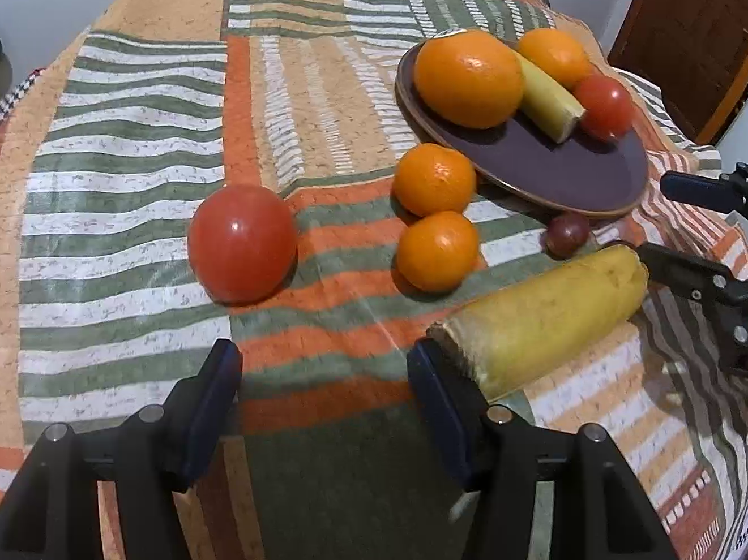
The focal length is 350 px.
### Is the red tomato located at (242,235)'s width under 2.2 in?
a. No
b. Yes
b

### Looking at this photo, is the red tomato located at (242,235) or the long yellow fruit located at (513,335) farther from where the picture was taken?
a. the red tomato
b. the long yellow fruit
a

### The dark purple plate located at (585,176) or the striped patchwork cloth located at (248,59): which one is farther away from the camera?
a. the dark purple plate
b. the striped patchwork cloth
b

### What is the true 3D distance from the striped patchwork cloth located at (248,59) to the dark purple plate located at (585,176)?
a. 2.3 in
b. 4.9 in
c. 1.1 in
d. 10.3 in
d

